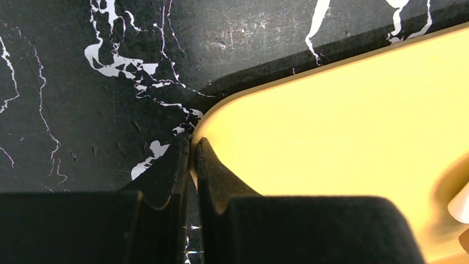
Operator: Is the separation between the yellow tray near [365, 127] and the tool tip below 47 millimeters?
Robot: no
